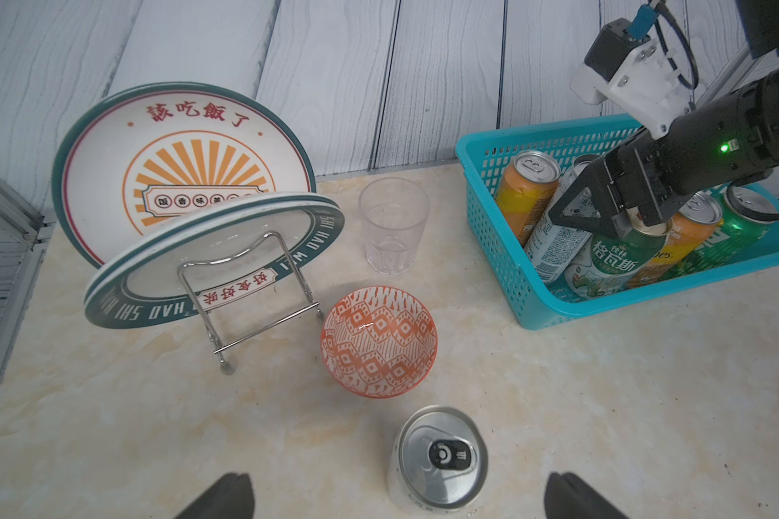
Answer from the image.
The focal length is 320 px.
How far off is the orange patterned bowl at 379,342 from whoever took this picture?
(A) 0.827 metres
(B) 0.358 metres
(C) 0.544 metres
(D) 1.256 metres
B
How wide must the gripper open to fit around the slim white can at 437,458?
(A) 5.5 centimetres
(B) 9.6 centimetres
A
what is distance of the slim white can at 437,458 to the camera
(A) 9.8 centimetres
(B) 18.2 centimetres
B
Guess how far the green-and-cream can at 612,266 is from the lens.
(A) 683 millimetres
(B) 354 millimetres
B
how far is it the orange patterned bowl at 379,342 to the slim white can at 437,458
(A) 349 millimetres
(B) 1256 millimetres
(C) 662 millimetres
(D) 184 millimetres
D
